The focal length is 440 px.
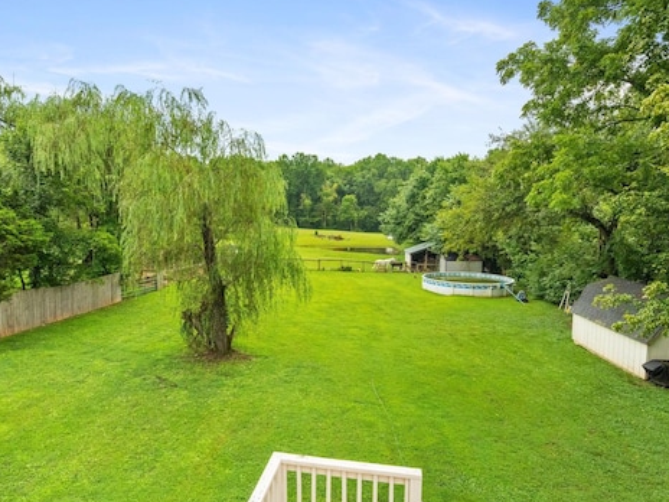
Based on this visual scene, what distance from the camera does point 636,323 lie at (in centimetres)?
790

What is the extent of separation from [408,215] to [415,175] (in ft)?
12.9

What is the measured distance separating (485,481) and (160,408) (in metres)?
5.24

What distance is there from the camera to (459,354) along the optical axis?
1152 centimetres

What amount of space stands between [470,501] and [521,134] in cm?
1904

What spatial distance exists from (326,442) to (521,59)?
1034 centimetres

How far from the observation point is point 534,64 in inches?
428

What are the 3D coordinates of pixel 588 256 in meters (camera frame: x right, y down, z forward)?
(9.36, 0.19, 16.61)

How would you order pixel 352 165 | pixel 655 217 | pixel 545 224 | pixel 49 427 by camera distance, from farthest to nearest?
1. pixel 352 165
2. pixel 545 224
3. pixel 655 217
4. pixel 49 427

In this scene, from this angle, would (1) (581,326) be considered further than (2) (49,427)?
Yes

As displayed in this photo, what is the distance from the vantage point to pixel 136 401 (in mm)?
7754

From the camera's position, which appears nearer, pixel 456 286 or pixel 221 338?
pixel 221 338

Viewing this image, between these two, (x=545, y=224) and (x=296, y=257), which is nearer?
(x=296, y=257)

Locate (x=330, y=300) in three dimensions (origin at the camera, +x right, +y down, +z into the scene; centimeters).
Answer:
(-17, 202, 1794)

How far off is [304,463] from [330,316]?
12540 mm

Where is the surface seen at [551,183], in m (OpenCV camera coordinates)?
(5.00, -1.55, 10.39)

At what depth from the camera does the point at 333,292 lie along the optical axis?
20.0 m

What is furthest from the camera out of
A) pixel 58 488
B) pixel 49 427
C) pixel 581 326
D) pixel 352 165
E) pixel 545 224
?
pixel 352 165

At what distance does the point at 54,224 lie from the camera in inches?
486

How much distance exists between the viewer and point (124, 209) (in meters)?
9.18

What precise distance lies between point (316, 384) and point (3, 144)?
36.6 feet

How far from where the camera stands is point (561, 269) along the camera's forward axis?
18545mm

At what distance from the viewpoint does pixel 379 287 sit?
71.3 ft
